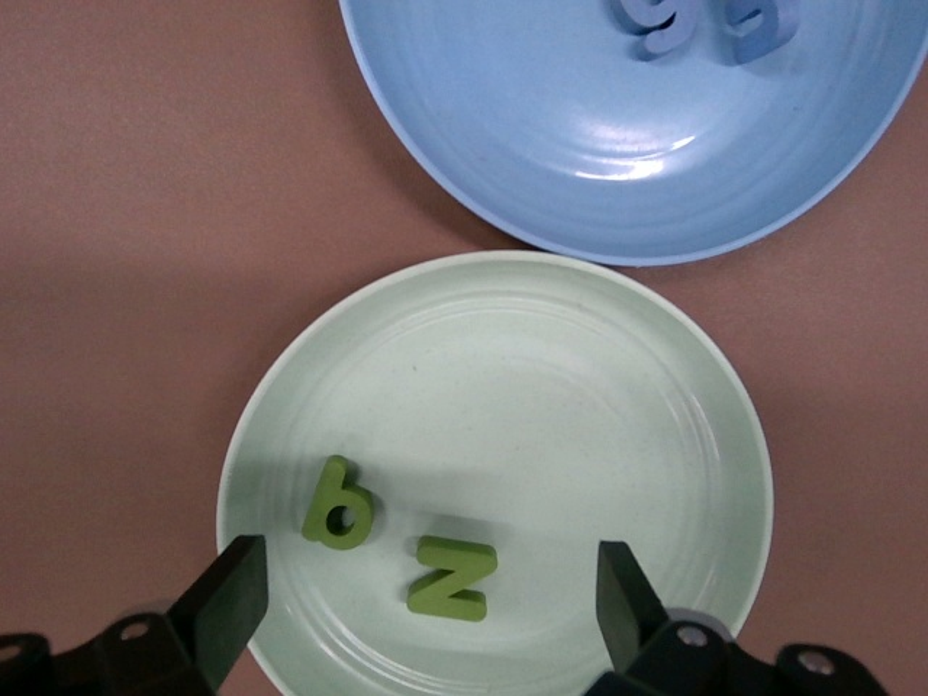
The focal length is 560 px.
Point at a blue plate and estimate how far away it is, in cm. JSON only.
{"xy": [606, 155], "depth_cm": 20.3}
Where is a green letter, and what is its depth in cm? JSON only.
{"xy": [440, 593], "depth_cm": 21.5}
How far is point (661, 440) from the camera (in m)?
0.22
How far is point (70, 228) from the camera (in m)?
0.20
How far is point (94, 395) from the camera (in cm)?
20.7
